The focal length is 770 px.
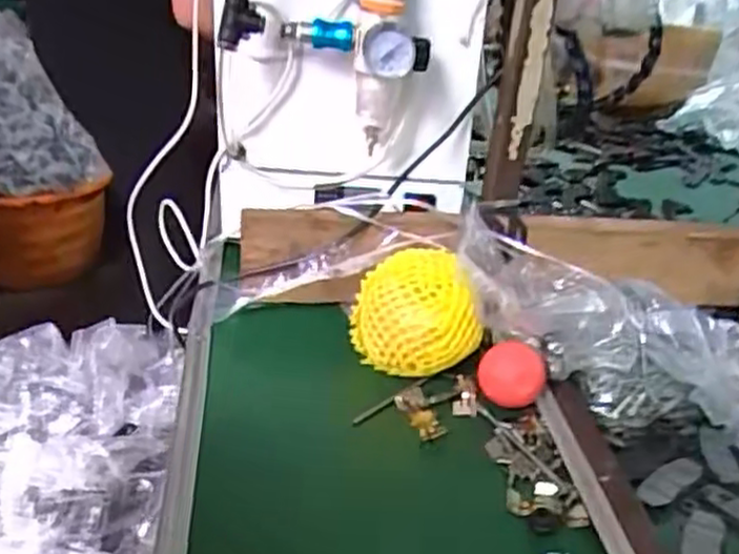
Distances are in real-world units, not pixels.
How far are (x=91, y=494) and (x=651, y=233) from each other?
1.822 feet

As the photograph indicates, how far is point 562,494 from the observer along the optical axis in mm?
502

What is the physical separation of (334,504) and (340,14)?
0.425 metres

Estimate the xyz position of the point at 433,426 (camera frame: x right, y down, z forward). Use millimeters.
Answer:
(47, 110, 560)

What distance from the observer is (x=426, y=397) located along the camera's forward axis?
586 millimetres

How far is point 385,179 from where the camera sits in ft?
2.380

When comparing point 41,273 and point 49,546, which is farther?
point 41,273

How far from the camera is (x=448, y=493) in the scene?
0.510 m

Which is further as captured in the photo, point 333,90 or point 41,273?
point 41,273

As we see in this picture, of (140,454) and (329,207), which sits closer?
(329,207)

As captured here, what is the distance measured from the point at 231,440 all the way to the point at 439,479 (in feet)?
0.497

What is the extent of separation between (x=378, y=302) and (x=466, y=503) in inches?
6.54

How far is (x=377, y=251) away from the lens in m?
0.635

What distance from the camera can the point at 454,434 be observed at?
21.83 inches

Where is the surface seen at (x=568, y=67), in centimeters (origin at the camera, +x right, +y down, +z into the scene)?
(18.7, -19.6, 72.4)

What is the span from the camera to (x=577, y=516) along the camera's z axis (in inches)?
19.16

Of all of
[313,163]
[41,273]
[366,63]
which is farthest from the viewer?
[41,273]

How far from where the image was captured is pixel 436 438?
0.549 m

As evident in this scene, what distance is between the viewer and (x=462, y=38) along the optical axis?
617 millimetres

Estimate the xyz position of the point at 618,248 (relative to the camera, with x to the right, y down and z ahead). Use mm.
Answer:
(232, -26, 706)

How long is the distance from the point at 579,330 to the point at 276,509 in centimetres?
27.1

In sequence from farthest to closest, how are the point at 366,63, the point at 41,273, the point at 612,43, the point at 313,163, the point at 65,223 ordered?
the point at 41,273 > the point at 65,223 > the point at 612,43 > the point at 313,163 > the point at 366,63

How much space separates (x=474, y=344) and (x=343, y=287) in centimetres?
14.9
